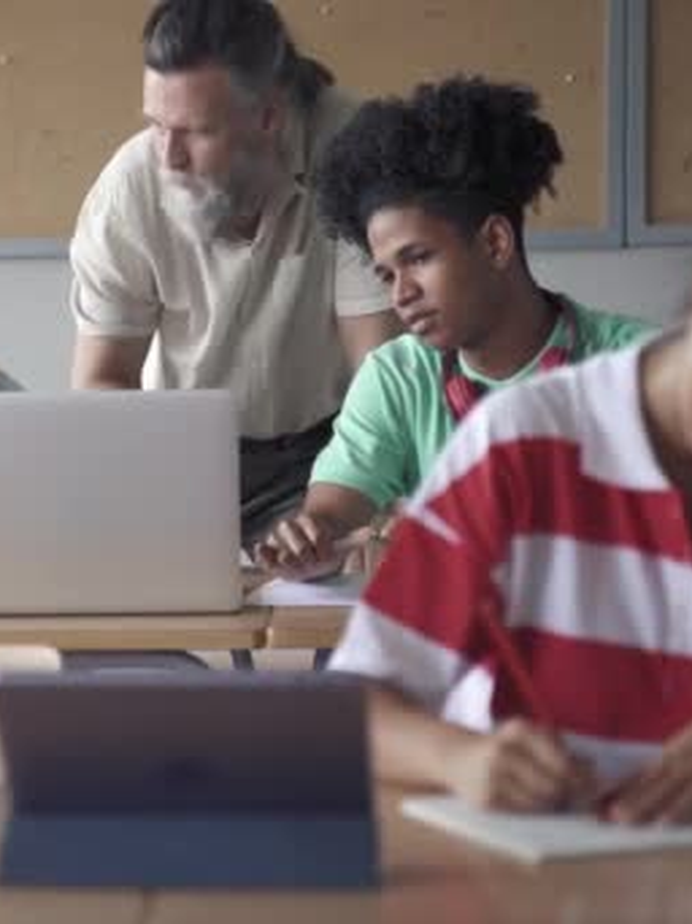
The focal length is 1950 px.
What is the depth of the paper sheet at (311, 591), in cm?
256.2
